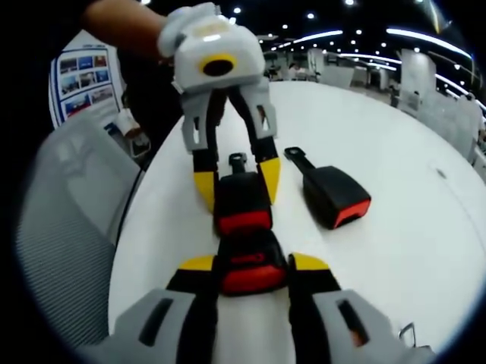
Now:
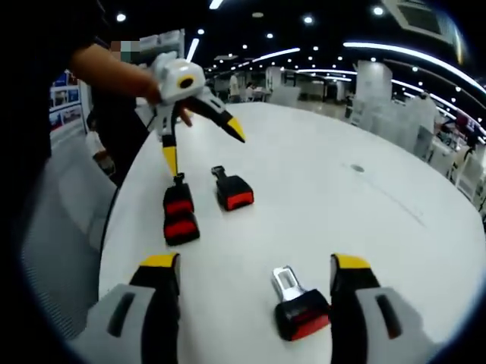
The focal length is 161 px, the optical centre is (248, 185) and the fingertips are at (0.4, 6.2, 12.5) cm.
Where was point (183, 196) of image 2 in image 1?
[254, 204]
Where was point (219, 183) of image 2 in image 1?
[311, 178]
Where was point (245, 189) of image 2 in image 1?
[362, 196]
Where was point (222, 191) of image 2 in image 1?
[321, 194]
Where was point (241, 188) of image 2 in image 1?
[353, 192]
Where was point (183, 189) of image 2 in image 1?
[253, 189]
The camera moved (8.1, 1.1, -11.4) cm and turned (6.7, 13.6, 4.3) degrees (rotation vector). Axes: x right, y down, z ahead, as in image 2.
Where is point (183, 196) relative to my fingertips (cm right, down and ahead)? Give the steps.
Same point in image 1: (254, 204)
Lens distortion: too large to triangulate
Estimated depth ≈ 24.6 cm
Right of the camera ≈ -10.5 cm
Down from the camera ≈ 1.8 cm
Offset = (right, down, depth) − fingertips = (-10.5, 1.8, 24.6) − (0.4, 6.2, 12.5) = (-10.9, -4.4, 12.1) cm
If I closed now, would that point be between the fingertips? no
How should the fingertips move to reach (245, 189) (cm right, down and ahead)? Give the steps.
Same point in image 1: (362, 196)
Lens distortion: too large to triangulate
Estimated depth ≈ 25.5 cm
Right of the camera = (x − centre x) × depth ÷ focal length = (245 − 248) × 25.5 ÷ 161 = -0.5 cm
Down from the camera = (y − centre y) × depth ÷ focal length = (189 − 185) × 25.5 ÷ 161 = 0.6 cm
Offset = (right, down, depth) − fingertips = (-0.5, 0.6, 25.5) − (0.4, 6.2, 12.5) = (-0.9, -5.6, 13.0) cm
If I closed now, would that point be between the fingertips? no
